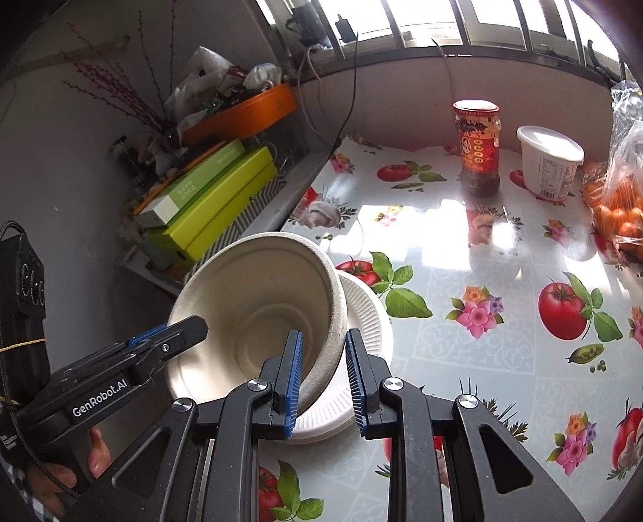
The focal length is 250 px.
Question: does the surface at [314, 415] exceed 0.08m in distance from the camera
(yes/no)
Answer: Yes

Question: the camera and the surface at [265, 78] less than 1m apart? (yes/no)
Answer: Yes

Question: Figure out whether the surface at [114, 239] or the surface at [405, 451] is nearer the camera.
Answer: surface at [405, 451]

